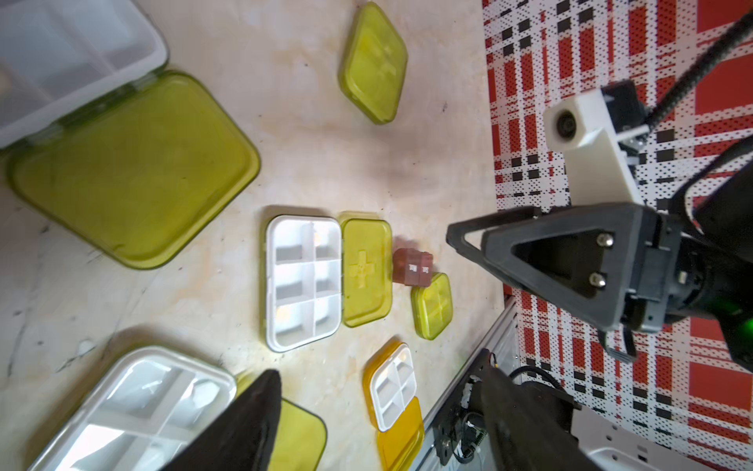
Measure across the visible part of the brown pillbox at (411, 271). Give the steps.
Physical size ≈ 3.9 cm
Endpoints: (411, 285), (413, 249)
Apparent size = √((413 − 411)² + (285 − 249)²) = 36 px
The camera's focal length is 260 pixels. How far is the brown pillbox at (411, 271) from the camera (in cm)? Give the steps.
Depth = focal length × physical size / apparent size = 260 × 3.9 / 36 = 28.2 cm
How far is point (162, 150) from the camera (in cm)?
15.4
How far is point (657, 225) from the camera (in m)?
0.138
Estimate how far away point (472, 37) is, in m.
0.487
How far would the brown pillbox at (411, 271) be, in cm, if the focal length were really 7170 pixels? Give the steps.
Depth = focal length × physical size / apparent size = 7170 × 3.9 / 36 = 776.8 cm
